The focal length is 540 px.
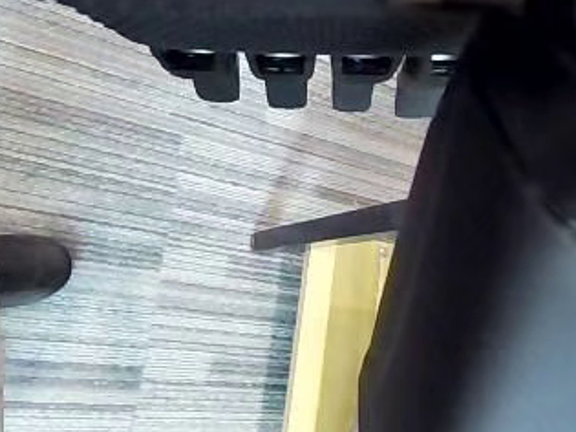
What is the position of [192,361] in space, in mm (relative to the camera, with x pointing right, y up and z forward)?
(-98, -150, 594)

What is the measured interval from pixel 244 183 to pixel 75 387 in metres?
0.257

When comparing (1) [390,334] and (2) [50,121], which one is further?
(2) [50,121]

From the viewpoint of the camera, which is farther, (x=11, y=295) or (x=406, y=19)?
(x=11, y=295)

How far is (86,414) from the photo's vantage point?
0.553 meters

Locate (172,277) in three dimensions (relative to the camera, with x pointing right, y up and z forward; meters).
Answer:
(-0.119, -0.062, 0.587)

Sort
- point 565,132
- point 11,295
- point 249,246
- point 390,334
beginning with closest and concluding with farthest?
point 565,132
point 390,334
point 11,295
point 249,246

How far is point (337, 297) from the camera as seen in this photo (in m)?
0.540

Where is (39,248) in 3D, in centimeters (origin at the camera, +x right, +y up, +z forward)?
(-22.4, -2.7, 51.8)

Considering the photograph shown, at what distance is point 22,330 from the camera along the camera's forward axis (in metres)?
0.531

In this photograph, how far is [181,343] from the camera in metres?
0.591

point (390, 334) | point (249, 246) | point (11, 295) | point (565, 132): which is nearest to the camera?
point (565, 132)

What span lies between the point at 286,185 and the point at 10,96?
0.292 meters

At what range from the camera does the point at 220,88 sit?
11.5 centimetres

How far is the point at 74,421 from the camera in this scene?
0.548 meters

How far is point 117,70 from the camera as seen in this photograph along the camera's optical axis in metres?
0.566

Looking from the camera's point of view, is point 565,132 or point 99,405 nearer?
point 565,132

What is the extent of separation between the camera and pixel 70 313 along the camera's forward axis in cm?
54.8

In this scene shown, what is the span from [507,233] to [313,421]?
1.722ft

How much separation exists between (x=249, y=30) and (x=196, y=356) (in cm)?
56.5

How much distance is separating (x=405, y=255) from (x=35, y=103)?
55.0cm

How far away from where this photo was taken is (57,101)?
544 millimetres

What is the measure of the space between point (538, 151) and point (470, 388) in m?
0.022
